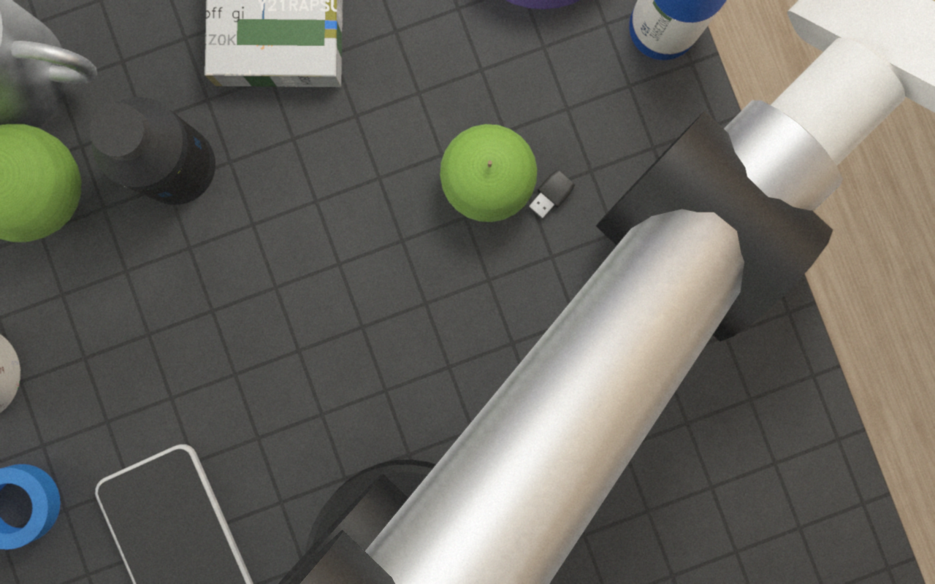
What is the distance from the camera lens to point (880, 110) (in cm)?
56.1

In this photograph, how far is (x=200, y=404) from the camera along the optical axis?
0.65m

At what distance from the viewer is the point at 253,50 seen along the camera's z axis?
0.63m

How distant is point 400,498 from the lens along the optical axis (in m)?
0.51

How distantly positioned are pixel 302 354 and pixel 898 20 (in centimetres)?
41.5

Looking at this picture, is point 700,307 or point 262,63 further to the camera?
point 262,63

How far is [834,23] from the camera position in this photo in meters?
0.59

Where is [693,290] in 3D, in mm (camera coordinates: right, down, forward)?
(117, -1, 509)

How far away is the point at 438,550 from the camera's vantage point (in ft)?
1.29

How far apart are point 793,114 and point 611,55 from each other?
14.3 cm

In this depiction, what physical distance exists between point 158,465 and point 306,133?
23.8 centimetres

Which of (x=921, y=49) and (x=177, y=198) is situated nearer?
(x=921, y=49)

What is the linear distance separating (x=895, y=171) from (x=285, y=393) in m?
0.68

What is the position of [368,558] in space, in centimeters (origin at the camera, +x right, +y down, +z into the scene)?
(-3.8, 10.4, 38.1)

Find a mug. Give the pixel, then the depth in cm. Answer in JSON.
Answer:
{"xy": [30, 77], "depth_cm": 60.6}

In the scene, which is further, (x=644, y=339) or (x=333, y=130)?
(x=333, y=130)

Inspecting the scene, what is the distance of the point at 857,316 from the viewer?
1.22 m

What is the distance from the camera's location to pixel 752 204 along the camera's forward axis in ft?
1.79
